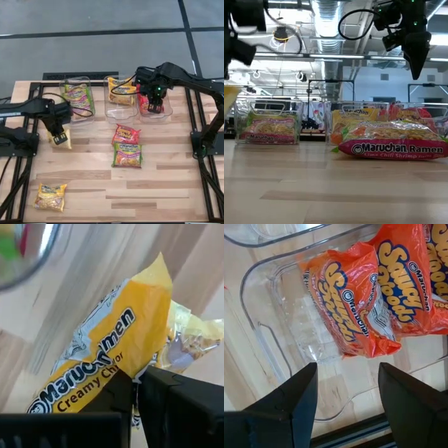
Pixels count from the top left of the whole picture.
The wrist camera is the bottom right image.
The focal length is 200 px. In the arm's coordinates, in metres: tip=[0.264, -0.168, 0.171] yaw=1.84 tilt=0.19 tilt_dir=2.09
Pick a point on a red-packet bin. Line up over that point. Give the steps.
Red-packet bin: at (262, 326)
Where the gripper would land: (313, 311)
Gap right in the image ≈ -0.070 m
Gap up in the image ≈ -0.019 m
Image right, in the arm's axes = (cos(yaw), sin(yaw)) = (cos(1.84), sin(1.84)) = (-0.266, 0.964)
Image up, in the arm's axes = (-sin(yaw), cos(yaw)) = (-0.964, -0.266)
Move = gap right * image right + gap up * image up = -0.070 * (-0.266, 0.964) + (-0.019) * (-0.964, -0.266) = (0.037, -0.062) m
New position = tip + move = (0.264, -0.168) + (0.037, -0.062) = (0.301, -0.230) m
Distance to move = sqrt(0.037^2 + (-0.062)^2) = 0.072 m
Lined up to begin with (within 0.02 m)? 0.072 >= 0.02, so no
